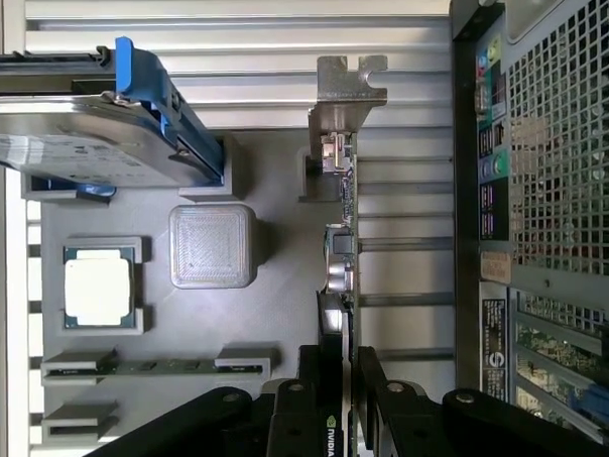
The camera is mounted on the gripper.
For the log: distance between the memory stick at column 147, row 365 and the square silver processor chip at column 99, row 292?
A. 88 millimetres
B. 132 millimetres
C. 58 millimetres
C. 58 millimetres
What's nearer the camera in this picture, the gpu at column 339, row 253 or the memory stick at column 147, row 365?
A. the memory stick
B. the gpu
B. the gpu
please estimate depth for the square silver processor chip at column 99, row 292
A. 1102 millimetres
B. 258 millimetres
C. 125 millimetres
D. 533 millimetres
B. 258 millimetres
